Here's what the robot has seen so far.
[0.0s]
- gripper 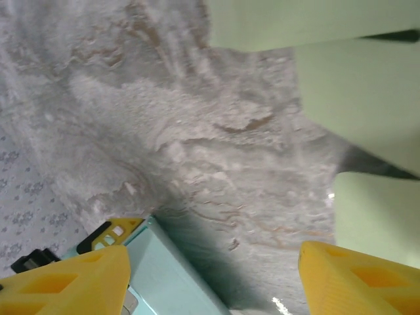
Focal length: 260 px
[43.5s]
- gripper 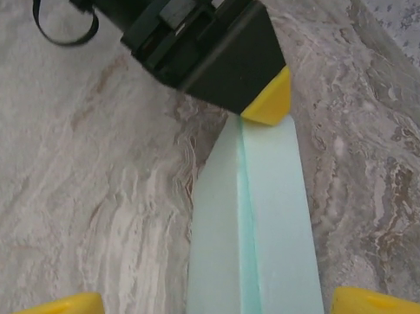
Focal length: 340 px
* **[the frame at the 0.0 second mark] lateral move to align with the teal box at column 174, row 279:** 0.031 m to the left
